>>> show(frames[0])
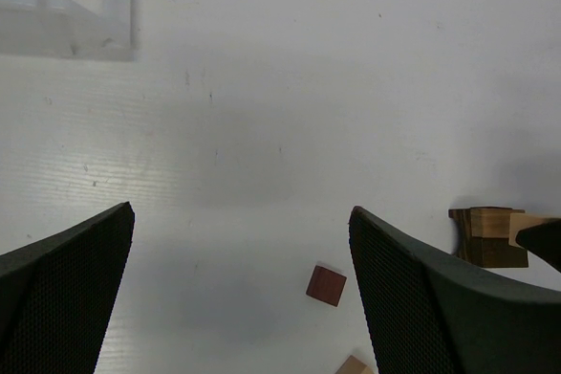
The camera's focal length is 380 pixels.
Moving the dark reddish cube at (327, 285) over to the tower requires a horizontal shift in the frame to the right.
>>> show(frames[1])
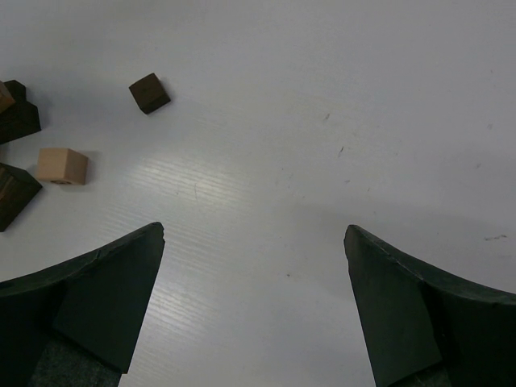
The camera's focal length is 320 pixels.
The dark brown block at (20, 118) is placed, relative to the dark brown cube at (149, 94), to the left in this shot.
